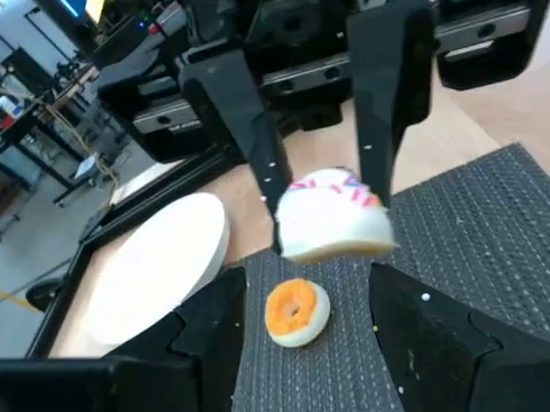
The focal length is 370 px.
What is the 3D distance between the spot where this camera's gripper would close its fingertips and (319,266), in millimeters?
192

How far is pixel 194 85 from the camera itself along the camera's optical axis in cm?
14.5

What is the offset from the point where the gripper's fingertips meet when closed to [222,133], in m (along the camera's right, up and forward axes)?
(-0.032, 0.052, 0.055)

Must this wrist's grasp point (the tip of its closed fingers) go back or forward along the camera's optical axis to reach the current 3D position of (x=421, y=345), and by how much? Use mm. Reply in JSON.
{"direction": "back", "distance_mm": 34}

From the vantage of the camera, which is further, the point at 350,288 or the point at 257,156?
the point at 350,288

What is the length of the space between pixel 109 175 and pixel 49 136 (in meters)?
1.035

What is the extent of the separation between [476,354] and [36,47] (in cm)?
574.0

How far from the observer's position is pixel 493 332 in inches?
2.54

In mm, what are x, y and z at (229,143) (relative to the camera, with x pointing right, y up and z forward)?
(-21, 28, 169)

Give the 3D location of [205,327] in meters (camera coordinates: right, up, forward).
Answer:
(-0.013, -0.022, 0.067)

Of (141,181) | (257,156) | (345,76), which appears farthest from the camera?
(141,181)

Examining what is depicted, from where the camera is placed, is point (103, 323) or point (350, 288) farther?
point (103, 323)

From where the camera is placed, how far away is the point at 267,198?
0.423 ft

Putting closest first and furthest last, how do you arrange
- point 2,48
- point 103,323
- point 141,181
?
point 103,323, point 141,181, point 2,48

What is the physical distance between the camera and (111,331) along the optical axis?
379 millimetres

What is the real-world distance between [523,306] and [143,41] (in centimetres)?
96.9

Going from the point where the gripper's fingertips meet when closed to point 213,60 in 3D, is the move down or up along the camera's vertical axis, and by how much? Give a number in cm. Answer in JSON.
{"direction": "up", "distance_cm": 7.7}

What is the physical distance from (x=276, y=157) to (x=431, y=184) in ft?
0.648

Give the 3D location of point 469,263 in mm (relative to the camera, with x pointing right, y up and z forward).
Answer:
(120, -36, 229)

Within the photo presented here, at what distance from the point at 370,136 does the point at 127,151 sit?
4.485 meters

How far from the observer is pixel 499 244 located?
227 mm

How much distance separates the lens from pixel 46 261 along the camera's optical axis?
3.363 m

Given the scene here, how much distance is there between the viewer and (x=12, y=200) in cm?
518.5

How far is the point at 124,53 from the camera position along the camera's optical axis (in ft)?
3.035

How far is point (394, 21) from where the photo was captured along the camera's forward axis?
0.412ft

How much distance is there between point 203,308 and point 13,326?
3510 mm

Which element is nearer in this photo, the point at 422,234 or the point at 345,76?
the point at 345,76
